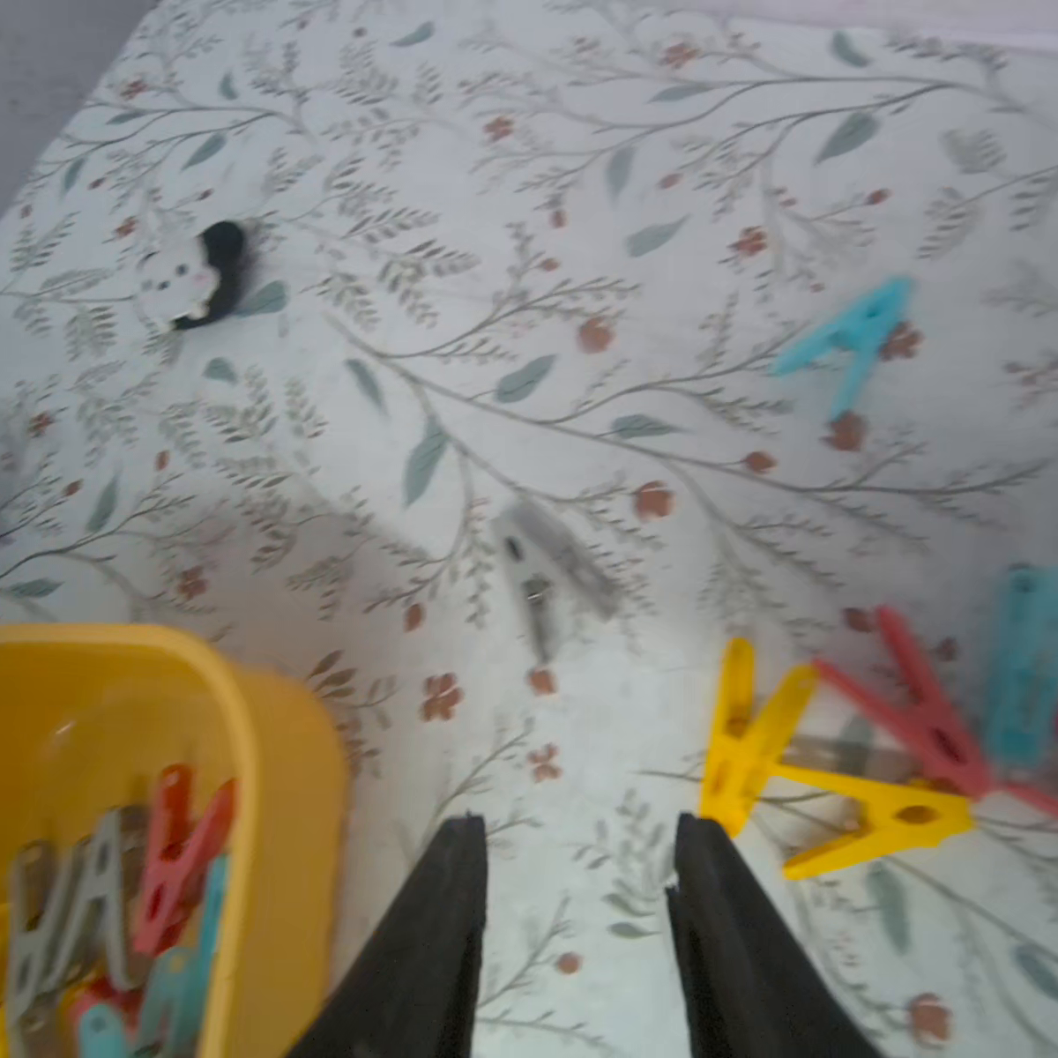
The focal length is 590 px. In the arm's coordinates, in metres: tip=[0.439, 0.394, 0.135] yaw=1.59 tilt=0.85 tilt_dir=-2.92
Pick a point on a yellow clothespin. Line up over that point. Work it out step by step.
Yellow clothespin: pixel (911, 817)
Spot straight below the gripper: (654, 809)
Gap right in the picture: about 0.076 m
Gap up in the picture: about 0.000 m
Picture right, in the arm's axes = (cos(yaw), sin(yaw)) = (cos(1.59), sin(1.59)) = (-0.019, 1.000)
Picture up, in the arm's axes = (-sin(yaw), cos(yaw)) = (-1.000, -0.019)
Move = gap right * picture right + gap up * picture up = 0.076 * (-0.019, 1.000) + 0.000 * (-1.000, -0.019) = (-0.001, 0.076) m
New position = tip + move = (0.439, 0.394) + (-0.001, 0.076) = (0.438, 0.470) m
Length of the move = sqrt((-0.001)^2 + 0.076^2) = 0.076 m
Lined up before the move (within 0.02 m)? 0.076 >= 0.02, so no
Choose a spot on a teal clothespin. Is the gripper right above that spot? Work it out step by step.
Teal clothespin: pixel (1039, 611)
Spot straight below the gripper: (654, 809)
Gap right in the picture: about 0.125 m
Gap up in the picture: about 0.057 m
Picture right, in the arm's axes = (cos(yaw), sin(yaw)) = (cos(1.59), sin(1.59)) = (-0.019, 1.000)
Picture up, in the arm's axes = (-sin(yaw), cos(yaw)) = (-1.000, -0.019)
Move = gap right * picture right + gap up * picture up = 0.125 * (-0.019, 1.000) + 0.057 * (-1.000, -0.019) = (-0.059, 0.124) m
New position = tip + move = (0.439, 0.394) + (-0.059, 0.124) = (0.380, 0.518) m
Length of the move = sqrt((-0.059)^2 + 0.124^2) = 0.137 m
Lined up (within 0.02 m)? 0.137 >= 0.02, so no
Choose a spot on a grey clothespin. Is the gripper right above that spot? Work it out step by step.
Grey clothespin: pixel (546, 560)
Spot straight below the gripper: (654, 809)
Gap right in the picture: about -0.038 m
Gap up in the picture: about 0.081 m
Picture right, in the arm's axes = (cos(yaw), sin(yaw)) = (cos(1.59), sin(1.59)) = (-0.019, 1.000)
Picture up, in the arm's axes = (-sin(yaw), cos(yaw)) = (-1.000, -0.019)
Move = gap right * picture right + gap up * picture up = -0.038 * (-0.019, 1.000) + 0.081 * (-1.000, -0.019) = (-0.080, -0.040) m
New position = tip + move = (0.439, 0.394) + (-0.080, -0.040) = (0.359, 0.354) m
Length of the move = sqrt((-0.080)^2 + (-0.040)^2) = 0.089 m
Lined up (within 0.02 m)? 0.089 >= 0.02, so no
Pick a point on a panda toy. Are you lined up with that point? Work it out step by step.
Panda toy: pixel (193, 270)
Spot straight below the gripper: (654, 809)
Gap right in the picture: about -0.206 m
Gap up in the picture: about 0.215 m
Picture right, in the arm's axes = (cos(yaw), sin(yaw)) = (cos(1.59), sin(1.59)) = (-0.019, 1.000)
Picture up, in the arm's axes = (-sin(yaw), cos(yaw)) = (-1.000, -0.019)
Move = gap right * picture right + gap up * picture up = -0.206 * (-0.019, 1.000) + 0.215 * (-1.000, -0.019) = (-0.211, -0.210) m
New position = tip + move = (0.439, 0.394) + (-0.211, -0.210) = (0.228, 0.184) m
Length of the move = sqrt((-0.211)^2 + (-0.210)^2) = 0.298 m
Lined up (within 0.02 m)? 0.298 >= 0.02, so no
